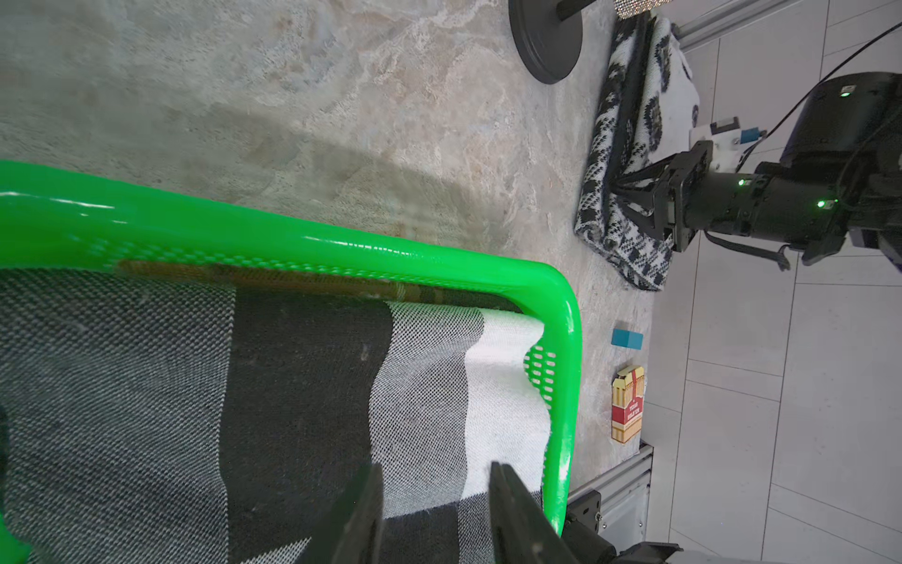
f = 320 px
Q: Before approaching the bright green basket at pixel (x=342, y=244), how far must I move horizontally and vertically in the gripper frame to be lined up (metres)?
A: The in-plane displacement from the gripper axis to the bright green basket at pixel (x=342, y=244) amounts to 0.049 m left and 0.037 m up.
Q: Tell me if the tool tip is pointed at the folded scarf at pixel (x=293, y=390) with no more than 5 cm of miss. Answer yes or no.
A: No
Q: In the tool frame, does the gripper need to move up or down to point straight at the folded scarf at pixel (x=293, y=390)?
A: For pointing at the folded scarf at pixel (x=293, y=390), the required vertical shift in the gripper's frame is down.
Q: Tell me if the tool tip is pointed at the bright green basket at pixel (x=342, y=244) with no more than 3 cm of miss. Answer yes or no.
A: No
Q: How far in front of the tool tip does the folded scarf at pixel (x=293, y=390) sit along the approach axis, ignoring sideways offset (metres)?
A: The folded scarf at pixel (x=293, y=390) is 0.058 m ahead.
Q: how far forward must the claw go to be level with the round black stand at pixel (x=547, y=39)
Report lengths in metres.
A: The round black stand at pixel (x=547, y=39): 0.350 m.
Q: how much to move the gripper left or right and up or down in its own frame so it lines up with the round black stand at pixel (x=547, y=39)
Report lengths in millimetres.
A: To line the gripper up with the round black stand at pixel (x=547, y=39) in its own frame, it should move 110 mm right and 158 mm up.
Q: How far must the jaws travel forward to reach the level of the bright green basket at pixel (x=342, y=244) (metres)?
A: 0.082 m along the approach axis.
